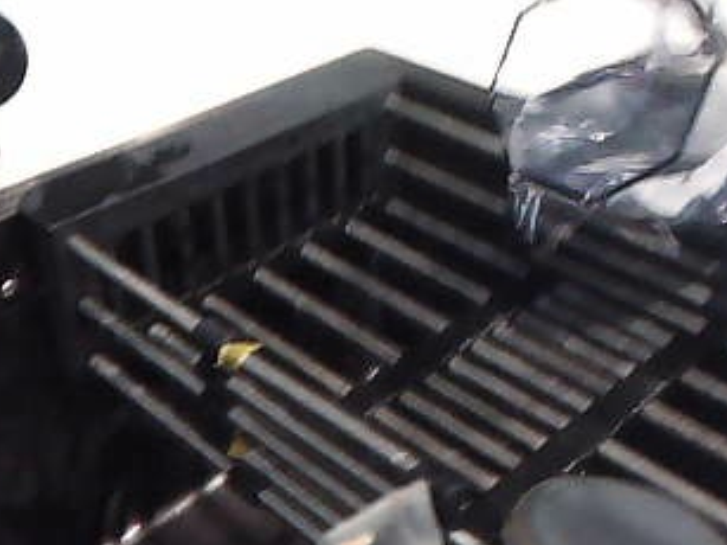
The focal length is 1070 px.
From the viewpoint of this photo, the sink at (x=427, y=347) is 489 mm away.
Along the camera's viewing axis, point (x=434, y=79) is 562 mm out.
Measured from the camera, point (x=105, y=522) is 563 mm away.
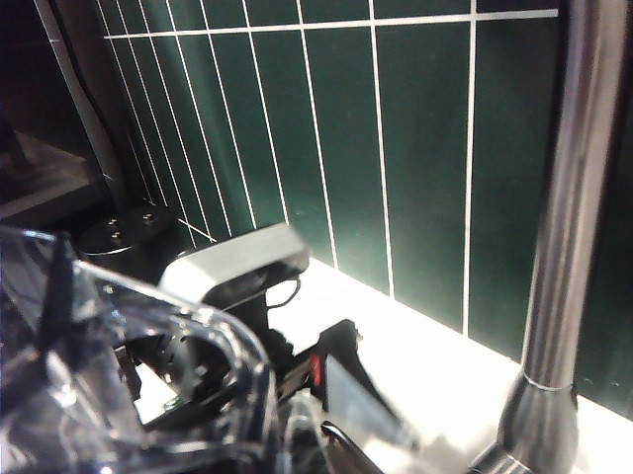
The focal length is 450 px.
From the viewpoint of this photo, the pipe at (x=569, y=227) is 175 mm away.
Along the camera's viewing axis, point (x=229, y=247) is 213 mm out.
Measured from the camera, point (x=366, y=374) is 253 mm away.
